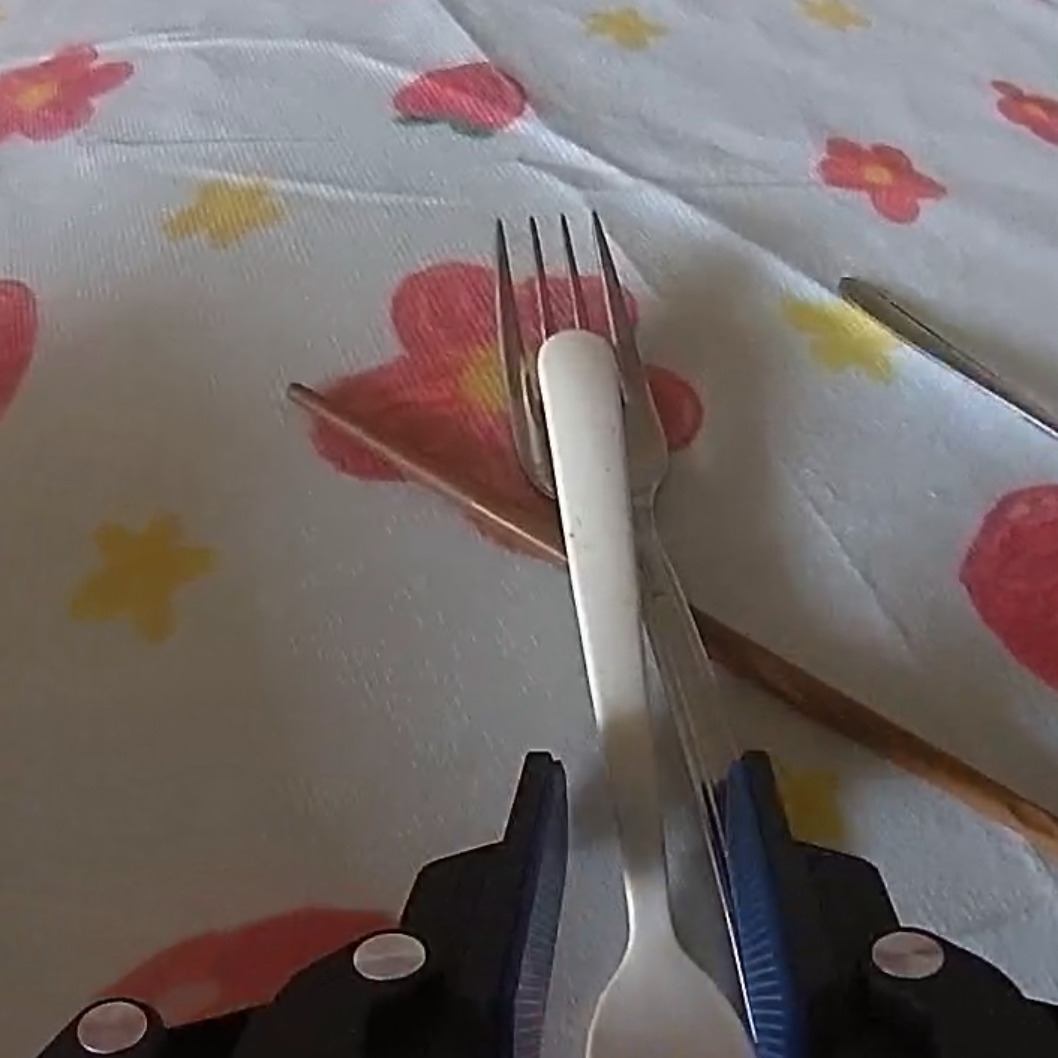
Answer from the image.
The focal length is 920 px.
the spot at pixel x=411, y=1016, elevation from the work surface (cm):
4.7
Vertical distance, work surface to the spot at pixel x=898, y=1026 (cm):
5.6
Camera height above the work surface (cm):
13.3
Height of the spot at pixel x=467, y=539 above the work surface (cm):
0.0
